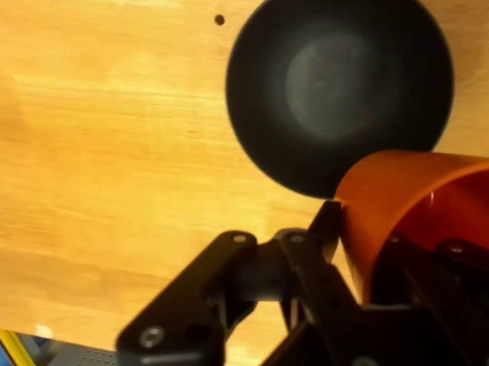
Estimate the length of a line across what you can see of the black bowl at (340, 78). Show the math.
Actual span ≈ 17.2 cm
Opposite edges: (227, 98), (451, 98)
Span in pixels = 451 − 227 = 224 px
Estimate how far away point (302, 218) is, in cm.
40.5
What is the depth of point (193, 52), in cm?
35.9
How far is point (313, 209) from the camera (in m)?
0.399
